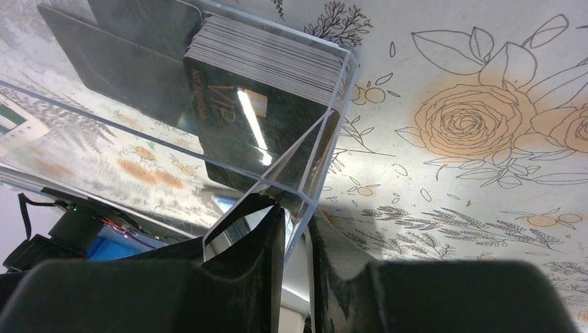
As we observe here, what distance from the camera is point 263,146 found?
0.135 meters

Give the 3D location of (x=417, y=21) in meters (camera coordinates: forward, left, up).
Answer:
(0.092, -0.037, 0.046)

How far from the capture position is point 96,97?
20.0 centimetres

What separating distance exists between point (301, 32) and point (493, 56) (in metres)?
0.064

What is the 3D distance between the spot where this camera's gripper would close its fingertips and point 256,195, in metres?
0.020

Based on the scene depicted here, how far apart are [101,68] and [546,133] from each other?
21.8 cm

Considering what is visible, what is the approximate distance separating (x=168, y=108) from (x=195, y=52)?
7.5 centimetres

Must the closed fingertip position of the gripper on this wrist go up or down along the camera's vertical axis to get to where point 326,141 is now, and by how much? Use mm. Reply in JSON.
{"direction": "up", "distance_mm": 29}

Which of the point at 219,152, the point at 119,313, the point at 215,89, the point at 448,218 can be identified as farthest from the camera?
the point at 448,218

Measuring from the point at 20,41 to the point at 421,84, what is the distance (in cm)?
22.5

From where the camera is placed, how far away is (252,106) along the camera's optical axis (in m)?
0.119

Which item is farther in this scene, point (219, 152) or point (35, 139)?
point (35, 139)

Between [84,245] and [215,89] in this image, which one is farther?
[84,245]

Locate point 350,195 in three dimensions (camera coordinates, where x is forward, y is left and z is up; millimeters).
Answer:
(193, -34, -16)

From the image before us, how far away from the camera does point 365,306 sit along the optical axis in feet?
0.124

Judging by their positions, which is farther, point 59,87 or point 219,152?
point 59,87

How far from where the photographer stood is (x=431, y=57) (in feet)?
0.329

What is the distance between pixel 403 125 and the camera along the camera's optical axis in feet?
0.425

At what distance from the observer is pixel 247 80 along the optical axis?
109mm

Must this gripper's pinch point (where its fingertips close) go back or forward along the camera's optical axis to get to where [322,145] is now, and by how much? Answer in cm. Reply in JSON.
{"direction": "back", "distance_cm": 3.1}

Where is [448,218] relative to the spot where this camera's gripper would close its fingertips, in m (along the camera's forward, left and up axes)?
(0.027, -0.091, -0.010)

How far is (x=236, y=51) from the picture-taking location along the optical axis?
112 millimetres

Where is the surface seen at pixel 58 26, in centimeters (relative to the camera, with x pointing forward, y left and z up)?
(15.3, 12.3, 7.4)

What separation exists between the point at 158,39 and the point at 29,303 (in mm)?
133

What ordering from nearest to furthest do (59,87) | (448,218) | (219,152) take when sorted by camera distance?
(219,152)
(448,218)
(59,87)

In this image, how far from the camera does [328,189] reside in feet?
0.646

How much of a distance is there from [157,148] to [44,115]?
0.120m
